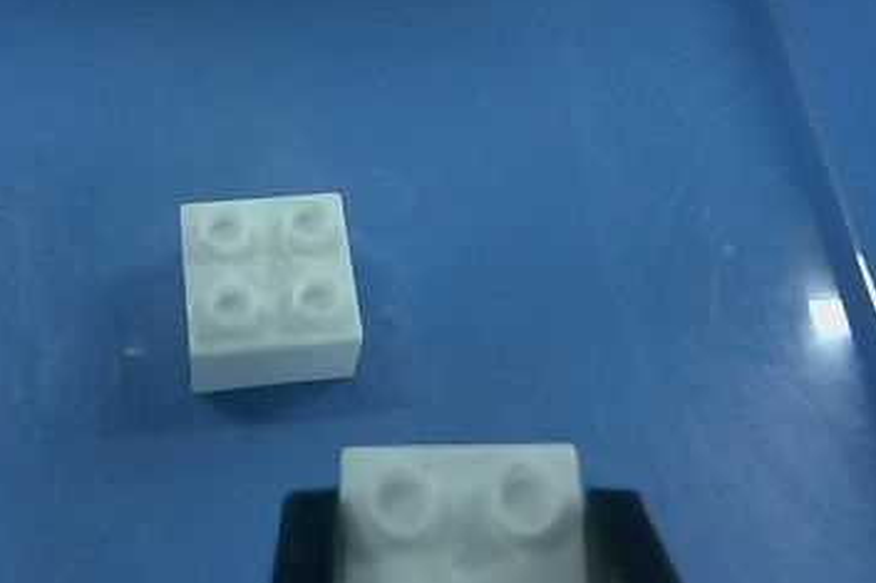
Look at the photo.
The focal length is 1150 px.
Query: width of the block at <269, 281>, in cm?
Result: 3.1
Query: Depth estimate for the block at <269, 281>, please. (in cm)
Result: 22.0
